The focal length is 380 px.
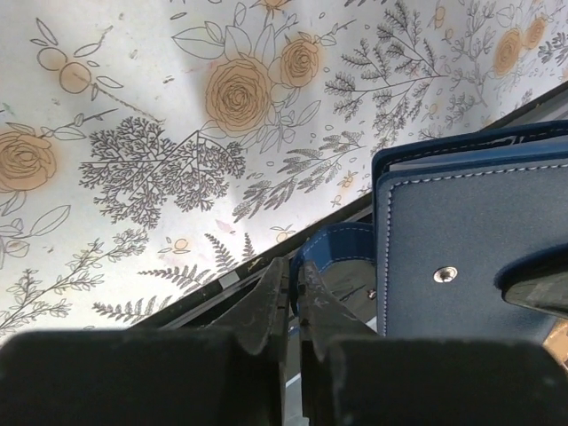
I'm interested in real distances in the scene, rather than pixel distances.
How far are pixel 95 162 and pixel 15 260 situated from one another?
5.9 cm

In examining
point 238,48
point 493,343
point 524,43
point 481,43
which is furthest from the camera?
point 524,43

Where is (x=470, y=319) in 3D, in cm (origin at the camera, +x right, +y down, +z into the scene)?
(7.9, 4.5, 15.7)

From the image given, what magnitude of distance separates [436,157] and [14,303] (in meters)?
0.202

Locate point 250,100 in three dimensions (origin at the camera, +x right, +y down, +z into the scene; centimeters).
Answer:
(-1.8, -6.2, 21.1)

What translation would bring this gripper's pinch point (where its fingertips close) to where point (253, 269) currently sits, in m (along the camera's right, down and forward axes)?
(-0.025, 0.020, 0.125)

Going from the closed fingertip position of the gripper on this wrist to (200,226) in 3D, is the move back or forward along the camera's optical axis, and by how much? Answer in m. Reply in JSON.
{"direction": "forward", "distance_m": 0.080}

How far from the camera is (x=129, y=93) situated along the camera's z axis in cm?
17.6

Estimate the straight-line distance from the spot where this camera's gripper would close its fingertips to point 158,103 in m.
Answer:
0.103

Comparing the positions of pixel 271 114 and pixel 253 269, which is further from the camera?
pixel 253 269

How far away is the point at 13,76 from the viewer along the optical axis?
151 millimetres

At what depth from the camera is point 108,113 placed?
17.5cm

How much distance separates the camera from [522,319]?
156mm

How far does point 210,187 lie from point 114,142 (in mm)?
57

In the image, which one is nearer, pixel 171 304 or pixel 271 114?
pixel 271 114

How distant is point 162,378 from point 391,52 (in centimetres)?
26.4

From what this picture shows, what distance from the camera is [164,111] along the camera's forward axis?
0.188m

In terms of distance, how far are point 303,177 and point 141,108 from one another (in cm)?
11.3

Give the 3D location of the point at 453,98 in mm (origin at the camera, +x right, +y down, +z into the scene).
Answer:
(141, -95, 311)

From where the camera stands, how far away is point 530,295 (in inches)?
5.57

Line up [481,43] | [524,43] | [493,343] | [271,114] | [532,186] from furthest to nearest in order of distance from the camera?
[524,43], [481,43], [271,114], [532,186], [493,343]

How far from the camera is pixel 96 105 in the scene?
0.171 m

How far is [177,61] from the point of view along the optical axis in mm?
182

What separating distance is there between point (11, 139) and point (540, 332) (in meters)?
0.238

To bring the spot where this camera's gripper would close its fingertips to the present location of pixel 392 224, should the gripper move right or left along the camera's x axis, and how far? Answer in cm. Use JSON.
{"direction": "right", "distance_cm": 3.2}

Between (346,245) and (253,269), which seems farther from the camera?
(253,269)

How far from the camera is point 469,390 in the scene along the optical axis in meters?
0.030
